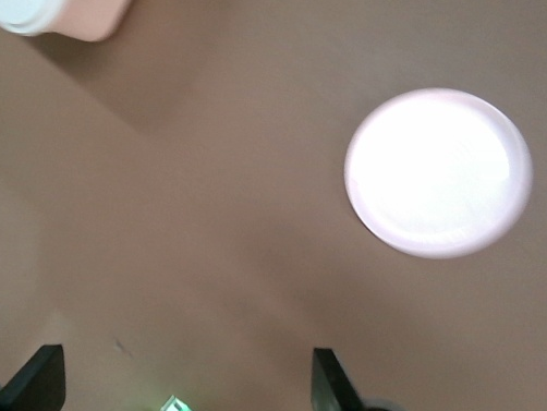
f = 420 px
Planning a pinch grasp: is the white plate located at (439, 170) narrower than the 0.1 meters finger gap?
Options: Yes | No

No

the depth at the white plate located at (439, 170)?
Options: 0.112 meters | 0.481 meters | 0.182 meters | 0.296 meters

0.481 meters

